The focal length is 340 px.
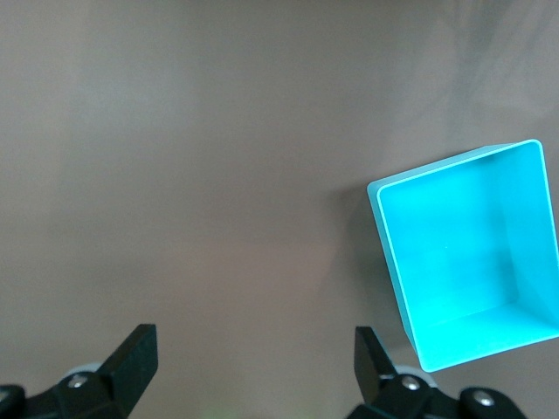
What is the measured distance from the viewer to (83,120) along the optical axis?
1.830 feet

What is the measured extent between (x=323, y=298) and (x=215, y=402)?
30.9 centimetres

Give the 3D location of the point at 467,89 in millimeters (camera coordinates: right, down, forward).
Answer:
(308, -201, 554)

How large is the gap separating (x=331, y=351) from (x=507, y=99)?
1.782 ft

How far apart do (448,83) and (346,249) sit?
32.5 cm

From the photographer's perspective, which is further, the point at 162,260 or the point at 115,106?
the point at 162,260

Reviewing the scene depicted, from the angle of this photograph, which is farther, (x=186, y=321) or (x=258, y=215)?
(x=186, y=321)

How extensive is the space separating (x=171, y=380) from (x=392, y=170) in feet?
1.89

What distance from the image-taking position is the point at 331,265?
0.61 m

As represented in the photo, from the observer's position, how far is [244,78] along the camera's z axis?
1.794 feet

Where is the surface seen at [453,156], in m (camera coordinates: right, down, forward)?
(0.291, -0.092, 0.567)

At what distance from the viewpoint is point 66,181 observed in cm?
57.8

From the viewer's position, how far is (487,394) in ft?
0.31

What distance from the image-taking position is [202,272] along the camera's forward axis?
614mm

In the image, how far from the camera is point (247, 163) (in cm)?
57.5

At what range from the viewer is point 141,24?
529 mm

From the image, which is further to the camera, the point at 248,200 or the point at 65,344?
the point at 65,344
